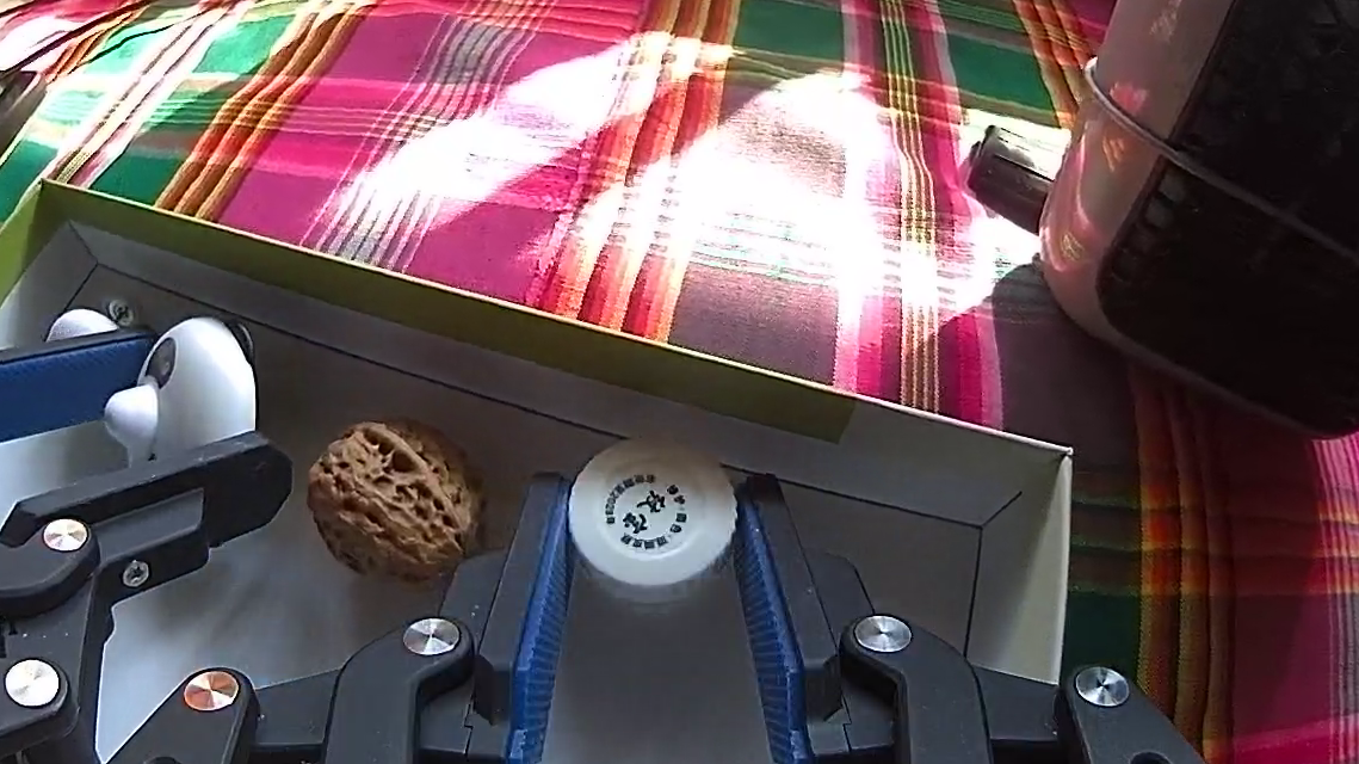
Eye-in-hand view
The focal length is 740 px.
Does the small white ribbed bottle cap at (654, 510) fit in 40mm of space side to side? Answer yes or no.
yes
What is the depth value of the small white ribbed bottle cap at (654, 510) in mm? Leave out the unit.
110
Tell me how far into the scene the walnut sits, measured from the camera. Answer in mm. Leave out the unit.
110
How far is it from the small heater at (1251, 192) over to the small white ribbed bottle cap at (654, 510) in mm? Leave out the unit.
123
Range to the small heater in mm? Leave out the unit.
100
